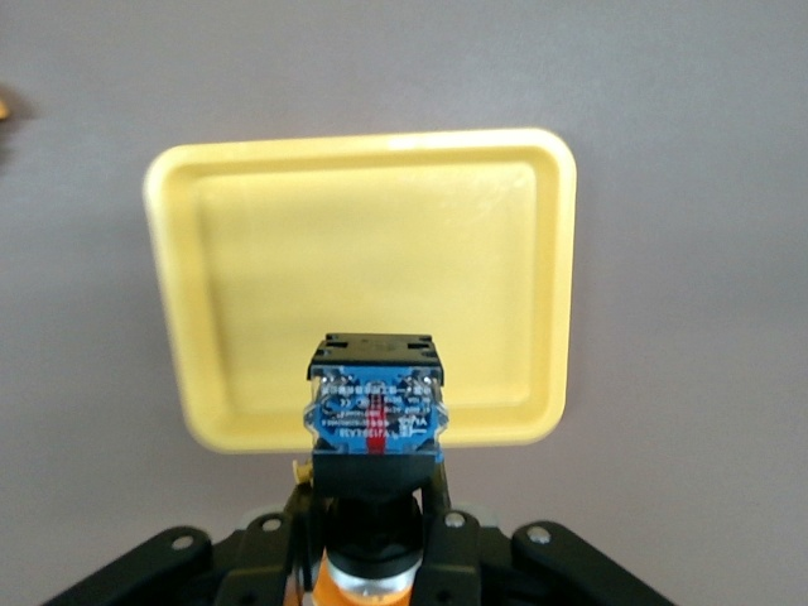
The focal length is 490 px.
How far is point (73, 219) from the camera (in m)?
0.412
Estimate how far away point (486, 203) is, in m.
0.402
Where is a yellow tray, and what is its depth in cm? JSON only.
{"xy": [291, 243], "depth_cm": 41.4}
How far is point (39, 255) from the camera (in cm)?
42.1
